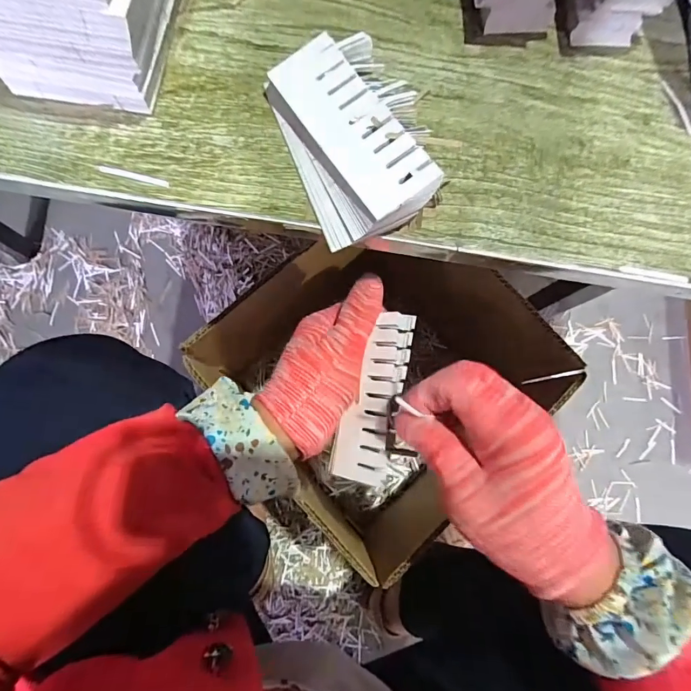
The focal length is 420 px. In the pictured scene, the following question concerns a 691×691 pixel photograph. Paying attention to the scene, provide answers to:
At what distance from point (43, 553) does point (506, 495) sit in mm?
238

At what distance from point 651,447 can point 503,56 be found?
716 millimetres

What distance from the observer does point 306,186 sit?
0.239 m

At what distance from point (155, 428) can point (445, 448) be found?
7.04 inches

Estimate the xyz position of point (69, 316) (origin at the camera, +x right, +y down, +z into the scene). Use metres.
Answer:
(-0.460, -0.049, 0.705)

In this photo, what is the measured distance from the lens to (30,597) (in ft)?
0.704

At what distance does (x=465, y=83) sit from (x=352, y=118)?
85mm

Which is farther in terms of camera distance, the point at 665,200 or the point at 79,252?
the point at 79,252

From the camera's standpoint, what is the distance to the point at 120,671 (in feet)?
0.643

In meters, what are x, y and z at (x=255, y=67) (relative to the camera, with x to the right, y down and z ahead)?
(-0.054, -0.167, 0.253)

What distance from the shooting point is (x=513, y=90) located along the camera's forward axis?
0.258 meters

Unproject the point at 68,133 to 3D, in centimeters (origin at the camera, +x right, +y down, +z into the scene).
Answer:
(-15.7, -12.0, 23.9)

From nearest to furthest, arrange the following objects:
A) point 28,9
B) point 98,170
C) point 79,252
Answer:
point 28,9 < point 98,170 < point 79,252

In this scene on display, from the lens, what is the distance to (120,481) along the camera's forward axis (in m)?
0.244

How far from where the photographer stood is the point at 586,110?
0.846ft

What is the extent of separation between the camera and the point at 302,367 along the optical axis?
0.270 m

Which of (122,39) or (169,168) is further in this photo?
(169,168)

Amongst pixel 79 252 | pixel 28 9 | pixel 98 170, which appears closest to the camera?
pixel 28 9

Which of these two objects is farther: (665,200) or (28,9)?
(665,200)

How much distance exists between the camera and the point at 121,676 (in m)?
0.192

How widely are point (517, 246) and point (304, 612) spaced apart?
628 mm

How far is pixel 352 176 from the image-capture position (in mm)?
218
